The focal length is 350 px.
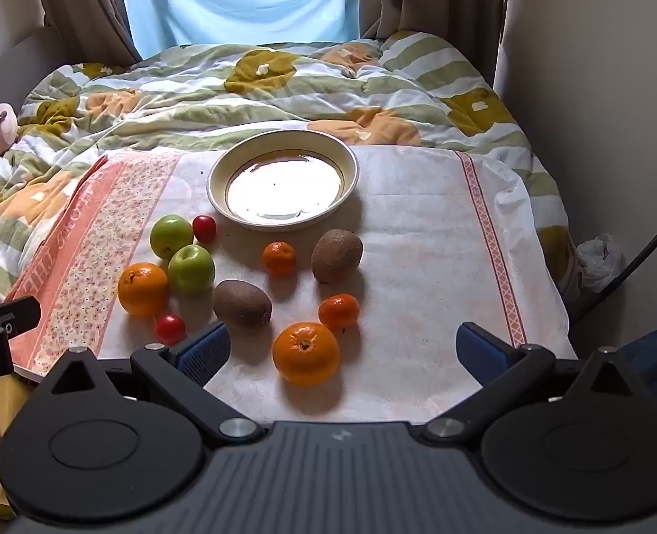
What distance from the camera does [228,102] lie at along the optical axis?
37.89 inches

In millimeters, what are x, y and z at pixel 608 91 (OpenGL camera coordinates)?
(738, 446, -623)

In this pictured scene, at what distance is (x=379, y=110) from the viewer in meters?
0.90

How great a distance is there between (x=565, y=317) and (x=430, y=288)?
151 mm

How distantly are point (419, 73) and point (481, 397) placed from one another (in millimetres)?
1234

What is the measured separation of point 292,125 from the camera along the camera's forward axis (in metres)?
0.87

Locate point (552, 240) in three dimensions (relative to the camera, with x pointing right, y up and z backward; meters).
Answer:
(0.462, 0.047, -0.623)

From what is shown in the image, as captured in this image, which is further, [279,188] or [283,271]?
[279,188]

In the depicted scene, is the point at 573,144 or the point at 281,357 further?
the point at 573,144

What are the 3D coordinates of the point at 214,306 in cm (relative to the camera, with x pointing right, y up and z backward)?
(-11.8, -4.2, -35.1)

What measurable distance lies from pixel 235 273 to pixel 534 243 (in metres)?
0.34

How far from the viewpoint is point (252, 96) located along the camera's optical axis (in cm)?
98.3

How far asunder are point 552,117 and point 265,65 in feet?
3.24

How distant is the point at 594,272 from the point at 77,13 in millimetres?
2259

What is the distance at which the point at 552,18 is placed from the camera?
77.1cm

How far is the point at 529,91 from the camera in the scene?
1043 millimetres

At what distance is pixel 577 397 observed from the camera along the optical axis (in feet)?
0.19

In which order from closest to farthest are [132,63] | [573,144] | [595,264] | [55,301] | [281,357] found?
[281,357] → [55,301] → [595,264] → [573,144] → [132,63]

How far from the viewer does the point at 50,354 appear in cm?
33.2

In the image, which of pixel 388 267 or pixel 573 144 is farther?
pixel 573 144

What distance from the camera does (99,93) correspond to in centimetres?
102.6

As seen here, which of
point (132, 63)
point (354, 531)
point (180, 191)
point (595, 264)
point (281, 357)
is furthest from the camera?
point (132, 63)

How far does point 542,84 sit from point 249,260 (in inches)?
45.89
